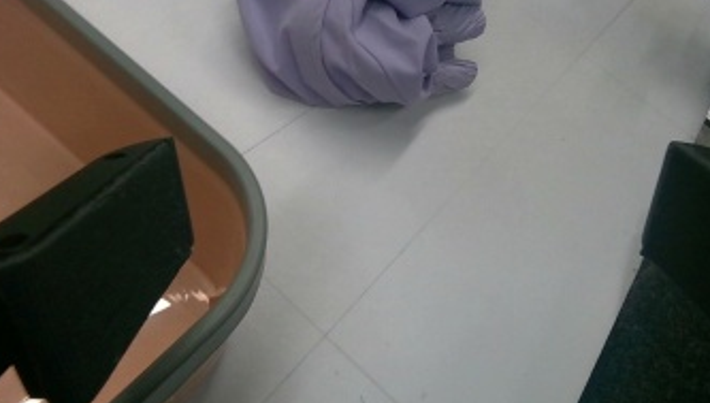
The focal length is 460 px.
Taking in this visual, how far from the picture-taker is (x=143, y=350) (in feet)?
0.600

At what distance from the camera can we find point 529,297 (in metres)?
0.233

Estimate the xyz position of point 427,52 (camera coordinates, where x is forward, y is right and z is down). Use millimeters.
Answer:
(238, 38, -78)

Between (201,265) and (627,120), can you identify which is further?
(627,120)

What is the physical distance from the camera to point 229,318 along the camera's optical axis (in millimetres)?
113

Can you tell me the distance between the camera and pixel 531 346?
21.9 centimetres

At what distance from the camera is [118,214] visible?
2.74 inches

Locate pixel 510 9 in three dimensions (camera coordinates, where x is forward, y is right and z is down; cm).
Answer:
(36.5, 12.6, -15.6)

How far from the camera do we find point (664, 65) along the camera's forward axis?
38.0 centimetres

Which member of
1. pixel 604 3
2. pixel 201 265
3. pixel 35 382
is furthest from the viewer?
pixel 604 3

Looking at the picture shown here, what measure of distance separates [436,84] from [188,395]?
20.2 cm

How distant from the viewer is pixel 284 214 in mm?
227

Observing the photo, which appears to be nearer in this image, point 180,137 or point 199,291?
point 180,137

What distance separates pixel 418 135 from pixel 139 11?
17.7 cm

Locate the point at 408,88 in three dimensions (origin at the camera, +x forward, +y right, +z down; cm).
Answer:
(23.4, 2.7, -5.7)

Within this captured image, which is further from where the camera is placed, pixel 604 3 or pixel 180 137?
pixel 604 3

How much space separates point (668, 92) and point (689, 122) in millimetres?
31

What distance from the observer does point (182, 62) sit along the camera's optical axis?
0.859 feet

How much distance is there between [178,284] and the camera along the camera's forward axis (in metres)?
0.196

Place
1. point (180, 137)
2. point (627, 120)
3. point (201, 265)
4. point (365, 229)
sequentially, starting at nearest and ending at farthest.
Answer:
point (180, 137) → point (201, 265) → point (365, 229) → point (627, 120)

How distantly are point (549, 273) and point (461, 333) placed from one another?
6.5cm

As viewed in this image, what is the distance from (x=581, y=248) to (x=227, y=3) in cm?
26.1

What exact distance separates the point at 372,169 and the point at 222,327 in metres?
0.153
